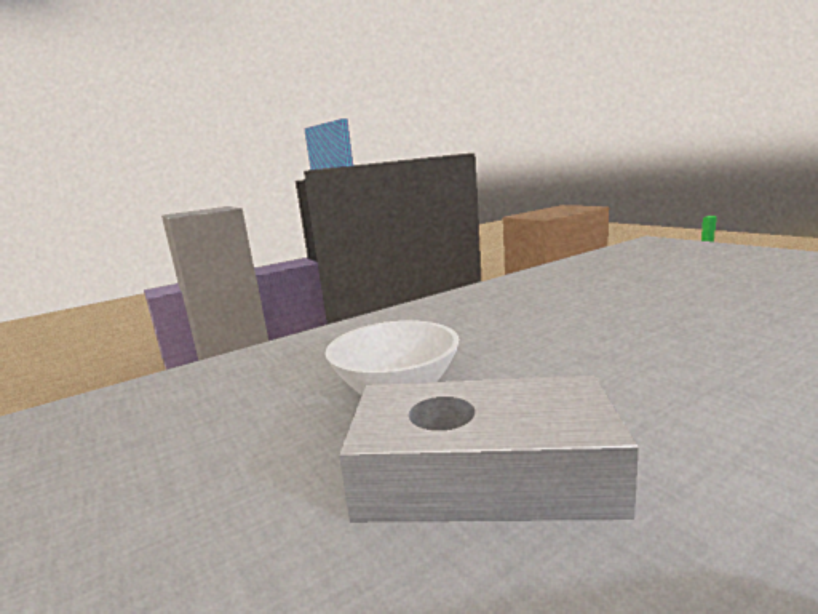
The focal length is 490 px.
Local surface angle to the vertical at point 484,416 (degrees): 89°
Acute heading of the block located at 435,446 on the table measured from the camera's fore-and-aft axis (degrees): 83°
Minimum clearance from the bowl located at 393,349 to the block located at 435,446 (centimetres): 2.0 cm
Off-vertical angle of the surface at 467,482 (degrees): 0°
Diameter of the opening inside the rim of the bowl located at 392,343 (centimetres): 8.1 cm
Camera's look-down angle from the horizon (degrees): 18°
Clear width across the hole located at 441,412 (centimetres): 3.1 cm
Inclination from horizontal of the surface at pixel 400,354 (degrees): 53°
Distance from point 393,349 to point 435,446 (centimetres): 16.1 cm
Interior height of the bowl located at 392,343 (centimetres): 2.6 cm
